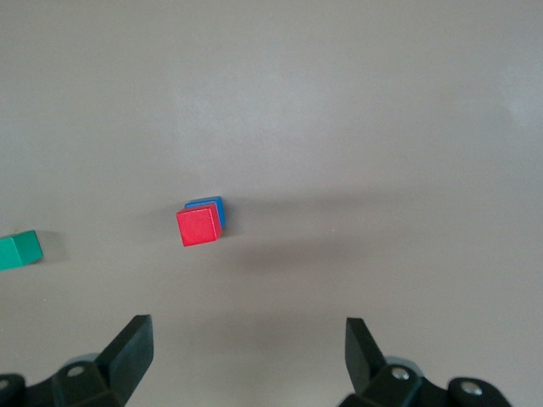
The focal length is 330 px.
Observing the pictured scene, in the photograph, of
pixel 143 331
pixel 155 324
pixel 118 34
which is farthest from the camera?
pixel 155 324

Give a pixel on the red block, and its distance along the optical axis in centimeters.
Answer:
(199,226), 45.5 centimeters

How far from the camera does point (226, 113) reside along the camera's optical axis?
1.721 feet

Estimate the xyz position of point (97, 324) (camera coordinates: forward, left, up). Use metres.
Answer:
(0.579, 0.314, -0.213)

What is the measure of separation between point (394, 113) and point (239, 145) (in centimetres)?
25.5

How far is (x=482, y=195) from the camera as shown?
21.77 inches

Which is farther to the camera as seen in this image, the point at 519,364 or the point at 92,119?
the point at 519,364

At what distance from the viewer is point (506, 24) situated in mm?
509

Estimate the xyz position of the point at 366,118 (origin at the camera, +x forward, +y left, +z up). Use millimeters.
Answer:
(529, -151, 140)

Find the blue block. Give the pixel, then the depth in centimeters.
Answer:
[220, 209], 52.0 centimeters

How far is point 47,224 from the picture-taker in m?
0.549

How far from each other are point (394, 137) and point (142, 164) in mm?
416

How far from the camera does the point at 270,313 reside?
1.906ft

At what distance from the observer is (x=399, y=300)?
1.905 feet

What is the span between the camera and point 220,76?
1.691ft

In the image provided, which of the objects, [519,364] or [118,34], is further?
[519,364]

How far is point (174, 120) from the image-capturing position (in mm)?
525

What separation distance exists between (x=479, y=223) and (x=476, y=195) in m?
0.050

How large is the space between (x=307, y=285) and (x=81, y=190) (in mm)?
413
